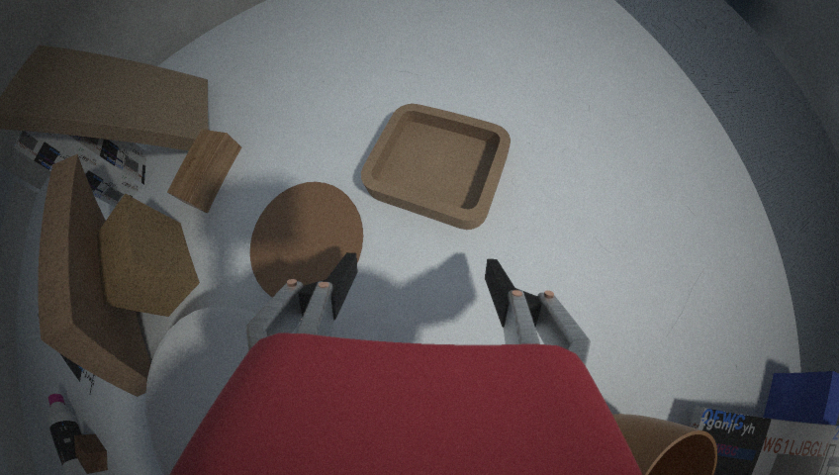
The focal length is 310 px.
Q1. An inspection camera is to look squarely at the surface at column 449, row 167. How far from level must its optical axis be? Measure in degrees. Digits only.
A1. 90

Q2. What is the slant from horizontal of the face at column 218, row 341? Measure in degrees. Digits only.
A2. 51

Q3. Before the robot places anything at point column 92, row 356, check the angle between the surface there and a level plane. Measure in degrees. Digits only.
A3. 90

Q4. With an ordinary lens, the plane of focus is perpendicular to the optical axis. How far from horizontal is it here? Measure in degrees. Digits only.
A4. 19

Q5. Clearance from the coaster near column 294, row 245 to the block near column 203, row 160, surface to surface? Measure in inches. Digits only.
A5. 2.7

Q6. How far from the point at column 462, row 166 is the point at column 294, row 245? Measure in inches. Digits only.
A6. 5.3

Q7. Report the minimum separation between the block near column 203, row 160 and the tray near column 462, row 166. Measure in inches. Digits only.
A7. 5.7

